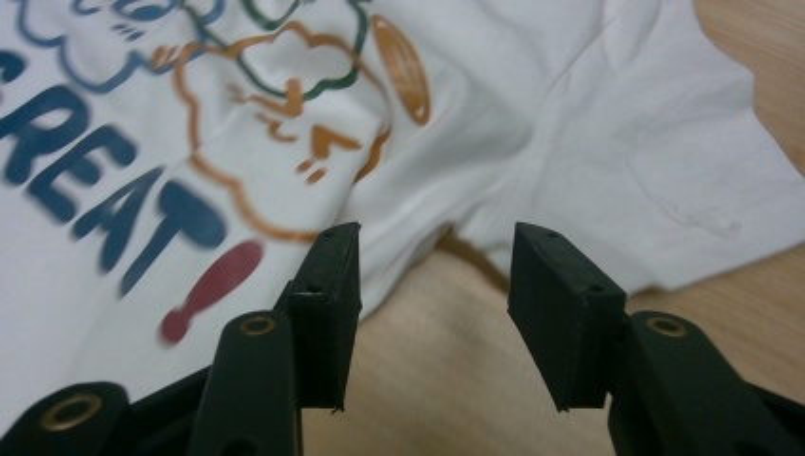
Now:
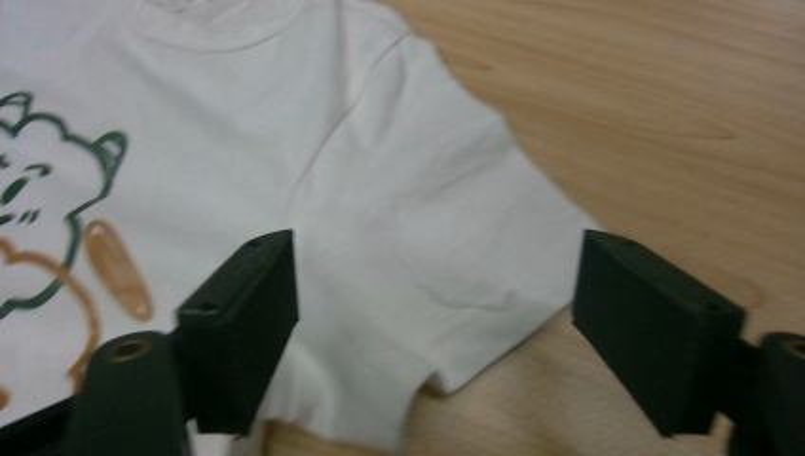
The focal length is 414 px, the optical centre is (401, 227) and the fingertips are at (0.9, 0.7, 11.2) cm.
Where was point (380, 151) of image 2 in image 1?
[627, 74]
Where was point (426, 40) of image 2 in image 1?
out of view
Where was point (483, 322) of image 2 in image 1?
[707, 241]
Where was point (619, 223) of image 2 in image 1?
out of view
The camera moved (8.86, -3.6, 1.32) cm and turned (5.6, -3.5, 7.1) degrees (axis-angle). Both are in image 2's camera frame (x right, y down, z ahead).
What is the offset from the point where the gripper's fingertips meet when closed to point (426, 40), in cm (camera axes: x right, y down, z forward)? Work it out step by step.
Match in image 1: out of view, so can't triangulate
Depth by eye ~ 19.3 cm
Right of the camera = (x - centre x) * depth / focal length = (426 - 401) * 19.3 / 414 = 1.2 cm
Down from the camera = (y - centre y) * depth / focal length = (40 - 227) * 19.3 / 414 = -8.7 cm
Offset = (right, down, depth) - fingertips = (1.2, -8.7, 19.3) - (0.9, 0.7, 11.2) = (0.3, -9.4, 8.1) cm
Between the fingers? no
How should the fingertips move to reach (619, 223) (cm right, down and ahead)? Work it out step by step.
Match in image 1: out of view, so can't triangulate
Depth by eye ~ 14.5 cm
Right of the camera = (x - centre x) * depth / focal length = (619 - 401) * 14.5 / 414 = 7.6 cm
Down from the camera = (y - centre y) * depth / focal length = (223 - 227) * 14.5 / 414 = -0.1 cm
Offset = (right, down, depth) - fingertips = (7.6, -0.1, 14.5) - (0.9, 0.7, 11.2) = (6.7, -0.8, 3.3) cm
Between the fingers? no
